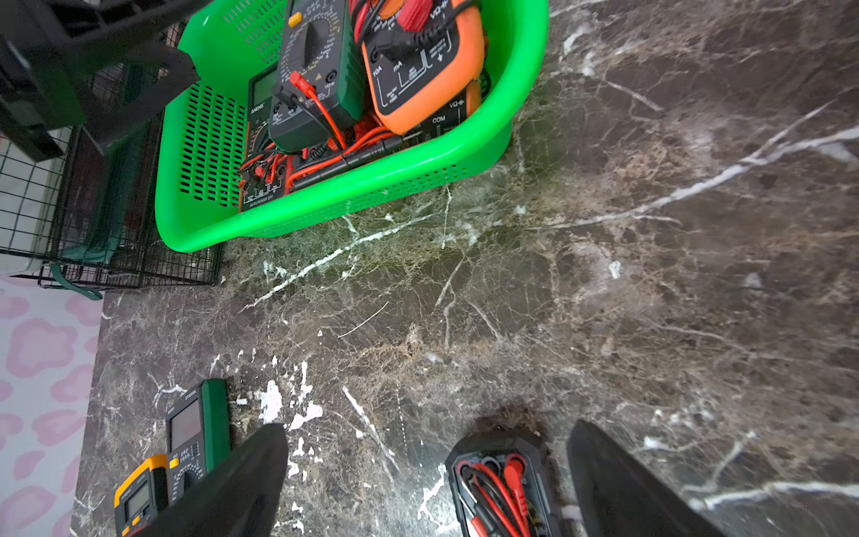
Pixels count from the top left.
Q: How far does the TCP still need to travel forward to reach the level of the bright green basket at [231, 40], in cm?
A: Around 35.4 centimetres
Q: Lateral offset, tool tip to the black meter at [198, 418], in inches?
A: 10.1 inches left
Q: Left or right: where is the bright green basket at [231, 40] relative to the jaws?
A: Left
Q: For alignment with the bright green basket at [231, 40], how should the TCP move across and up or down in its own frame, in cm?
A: 22.7 centimetres left; 15.3 centimetres up
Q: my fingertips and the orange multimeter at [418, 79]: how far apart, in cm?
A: Around 17.3 centimetres
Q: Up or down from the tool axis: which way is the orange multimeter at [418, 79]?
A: Up
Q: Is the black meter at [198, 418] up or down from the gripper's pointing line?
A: Down
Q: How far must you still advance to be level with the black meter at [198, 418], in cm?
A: Around 16.8 centimetres
